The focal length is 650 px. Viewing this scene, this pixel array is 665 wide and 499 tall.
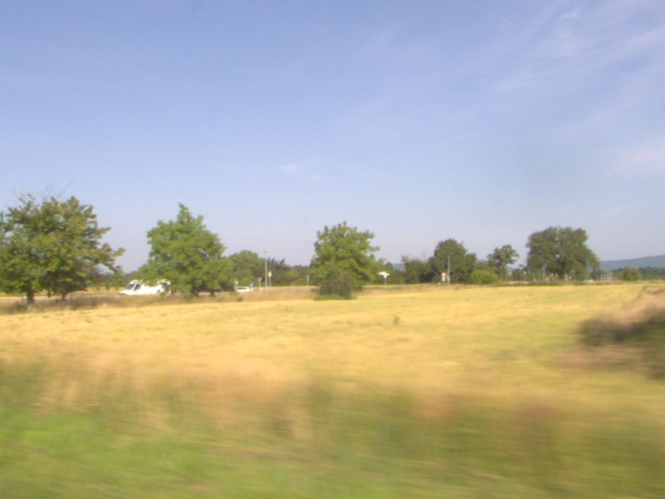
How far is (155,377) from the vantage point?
714cm

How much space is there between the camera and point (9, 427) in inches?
255

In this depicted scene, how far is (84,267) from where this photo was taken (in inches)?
1629

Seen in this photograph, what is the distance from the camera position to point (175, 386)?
714 cm

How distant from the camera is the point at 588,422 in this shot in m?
5.24

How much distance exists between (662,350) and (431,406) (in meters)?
6.84

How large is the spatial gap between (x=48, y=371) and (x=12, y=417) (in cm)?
137

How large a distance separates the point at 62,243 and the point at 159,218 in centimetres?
1318

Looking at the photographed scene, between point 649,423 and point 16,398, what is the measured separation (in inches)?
282

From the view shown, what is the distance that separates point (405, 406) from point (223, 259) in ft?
156

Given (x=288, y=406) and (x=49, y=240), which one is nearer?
(x=288, y=406)

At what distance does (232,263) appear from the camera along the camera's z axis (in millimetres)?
52031

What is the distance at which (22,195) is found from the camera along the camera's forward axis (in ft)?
126

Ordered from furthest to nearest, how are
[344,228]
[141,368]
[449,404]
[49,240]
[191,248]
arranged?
[344,228], [191,248], [49,240], [141,368], [449,404]

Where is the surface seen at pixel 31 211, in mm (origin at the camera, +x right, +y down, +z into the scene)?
(-18364, -2298, 38190)

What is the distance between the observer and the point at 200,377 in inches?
290

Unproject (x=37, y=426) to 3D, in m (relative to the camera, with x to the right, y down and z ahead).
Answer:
(-3.34, 1.91, 6.94)

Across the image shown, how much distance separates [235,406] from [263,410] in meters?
0.46

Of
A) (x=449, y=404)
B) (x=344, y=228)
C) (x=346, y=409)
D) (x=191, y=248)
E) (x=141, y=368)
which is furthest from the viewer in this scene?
(x=344, y=228)

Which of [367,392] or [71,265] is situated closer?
[367,392]

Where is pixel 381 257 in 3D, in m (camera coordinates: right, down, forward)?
(5.49, 1.00, 78.07)

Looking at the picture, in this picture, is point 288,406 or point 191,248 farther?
point 191,248

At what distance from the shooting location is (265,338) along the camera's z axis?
16475 mm
